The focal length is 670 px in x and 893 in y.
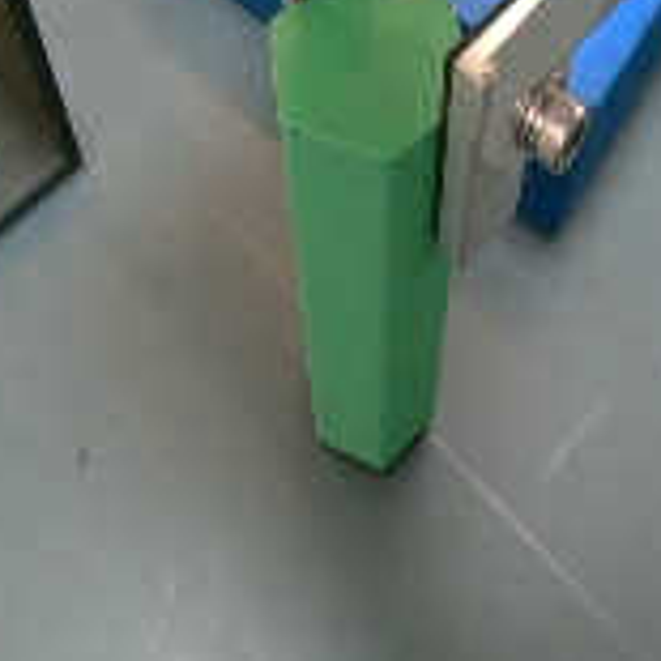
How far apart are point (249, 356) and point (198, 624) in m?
0.064

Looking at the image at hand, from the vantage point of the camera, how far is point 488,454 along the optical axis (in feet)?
0.667

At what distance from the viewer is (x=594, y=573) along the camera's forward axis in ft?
0.617

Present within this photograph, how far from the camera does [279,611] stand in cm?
18.7

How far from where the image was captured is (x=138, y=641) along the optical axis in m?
0.185

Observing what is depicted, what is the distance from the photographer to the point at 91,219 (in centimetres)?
24.3

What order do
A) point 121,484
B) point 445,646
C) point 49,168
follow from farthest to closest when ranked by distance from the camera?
point 49,168 > point 121,484 > point 445,646

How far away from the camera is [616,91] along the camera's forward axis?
0.692ft

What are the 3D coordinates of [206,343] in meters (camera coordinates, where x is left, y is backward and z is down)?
(0.040, -0.222, 0.003)

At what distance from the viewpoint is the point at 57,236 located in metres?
0.241

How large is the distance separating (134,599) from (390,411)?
80 millimetres

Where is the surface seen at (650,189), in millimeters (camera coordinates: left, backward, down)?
(-122, -244, -40)

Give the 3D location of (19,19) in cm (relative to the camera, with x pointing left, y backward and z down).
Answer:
(9.7, -20.7, -7.3)

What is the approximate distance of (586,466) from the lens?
201 mm

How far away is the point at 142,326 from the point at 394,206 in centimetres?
11.9

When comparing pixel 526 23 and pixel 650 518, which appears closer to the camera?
pixel 526 23

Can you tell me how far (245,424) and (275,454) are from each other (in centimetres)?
1.2

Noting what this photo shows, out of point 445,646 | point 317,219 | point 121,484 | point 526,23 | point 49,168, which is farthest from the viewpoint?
point 49,168

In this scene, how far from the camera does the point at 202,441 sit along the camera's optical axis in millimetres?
208

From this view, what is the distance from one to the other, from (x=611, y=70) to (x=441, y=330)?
0.281 ft

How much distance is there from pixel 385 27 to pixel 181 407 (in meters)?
0.114
